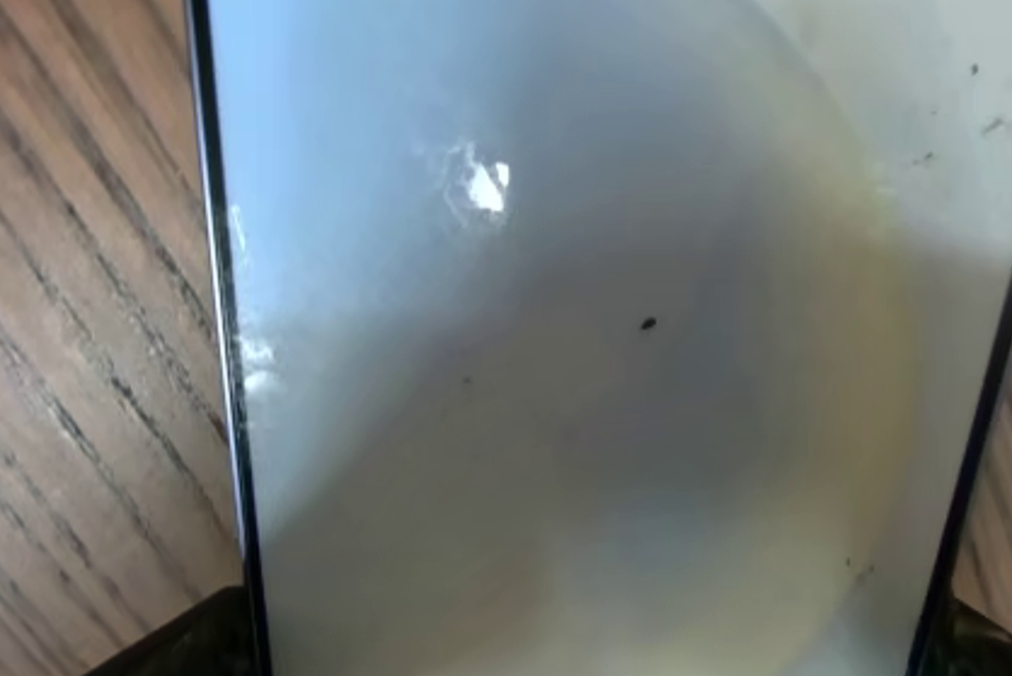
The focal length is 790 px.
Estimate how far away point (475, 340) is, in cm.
7.9
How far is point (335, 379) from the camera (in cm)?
8.1
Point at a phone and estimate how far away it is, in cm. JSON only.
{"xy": [633, 158], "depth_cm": 7.4}
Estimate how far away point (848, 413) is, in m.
0.081
